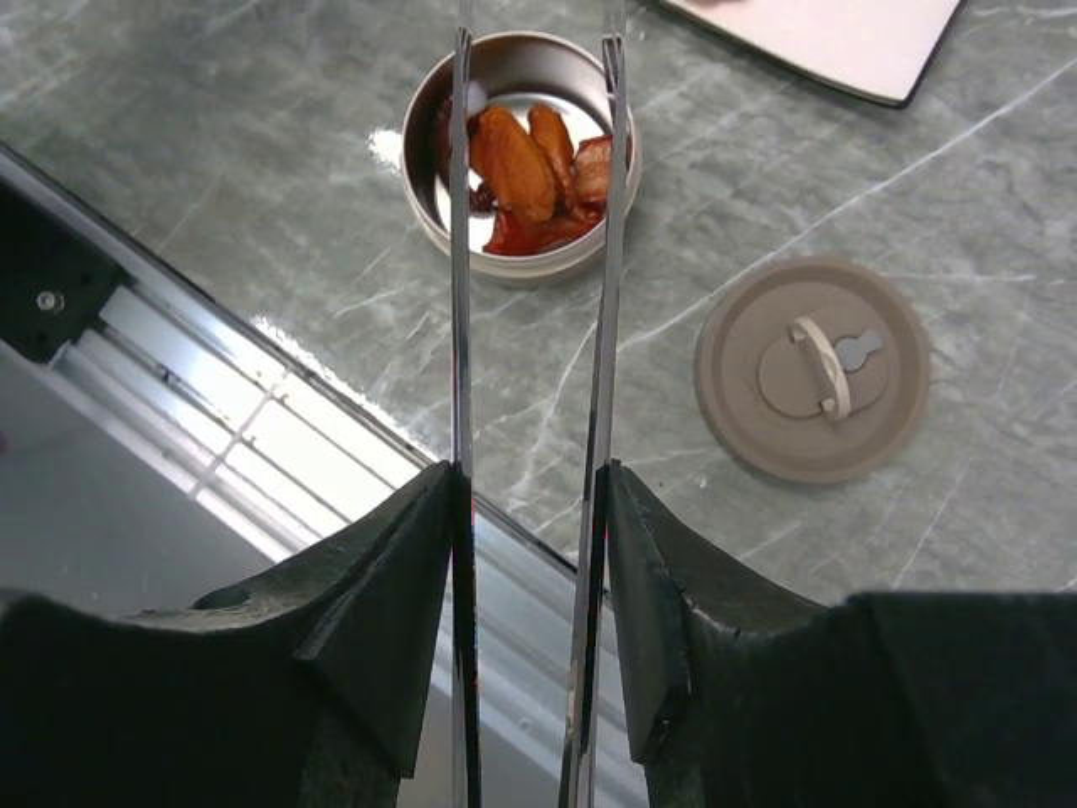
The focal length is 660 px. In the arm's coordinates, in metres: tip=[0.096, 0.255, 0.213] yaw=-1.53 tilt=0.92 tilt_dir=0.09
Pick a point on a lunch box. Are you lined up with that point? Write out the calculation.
Lunch box: at (505, 266)
Spot straight below the gripper: (570, 452)
Gap right in the image ≈ -0.029 m
Gap up in the image ≈ 0.090 m
Image right, in the arm's axes = (cos(yaw), sin(yaw)) = (cos(-1.53), sin(-1.53)) = (0.041, -0.999)
Image up, in the arm's axes = (-sin(yaw), cos(yaw)) = (0.999, 0.041)
Move = gap right · image right + gap up · image up = -0.029 · (0.041, -0.999) + 0.090 · (0.999, 0.041) = (0.089, 0.033) m
Goal = tip + move = (0.096, 0.255) + (0.089, 0.033) = (0.185, 0.288) m
Distance to move = √(0.089² + 0.033²) = 0.095 m
Lined up (within 0.02 m)? 0.095 ≥ 0.02, so no
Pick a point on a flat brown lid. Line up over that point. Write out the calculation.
Flat brown lid: at (741, 371)
Spot straight below the gripper: (570, 452)
Gap right in the image ≈ 0.087 m
Gap up in the image ≈ 0.042 m
Image right, in the arm's axes = (cos(yaw), sin(yaw)) = (cos(-1.53), sin(-1.53)) = (0.041, -0.999)
Image up, in the arm's axes = (-sin(yaw), cos(yaw)) = (0.999, 0.041)
Move = gap right · image right + gap up · image up = 0.087 · (0.041, -0.999) + 0.042 · (0.999, 0.041) = (0.046, -0.085) m
Goal = tip + move = (0.096, 0.255) + (0.046, -0.085) = (0.142, 0.170) m
Distance to move = √(0.046² + (-0.085)²) = 0.097 m
Already lined up (within 0.02 m)? 0.097 ≥ 0.02, so no
